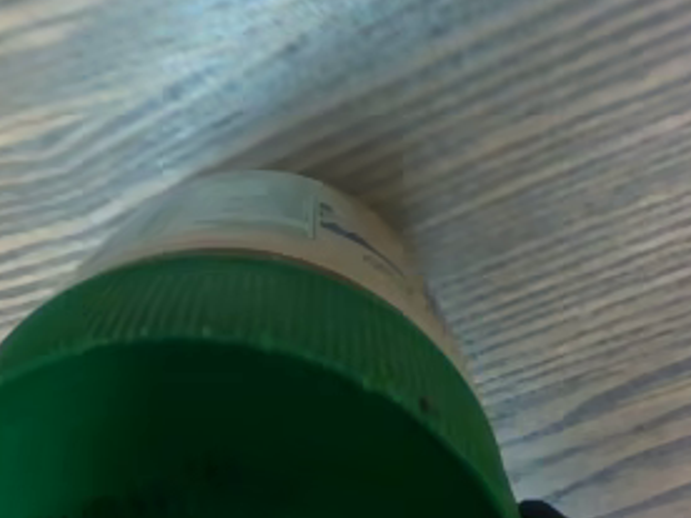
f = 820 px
Prompt: Estimate how far from the lens the point at [414, 516] is.
Response: around 74 mm

Prompt: What's the z-distance of the point at [569, 113] from the camera?
Response: around 171 mm

Prompt: In this picture, how far from the camera is the point at [664, 241]?
Response: around 177 mm

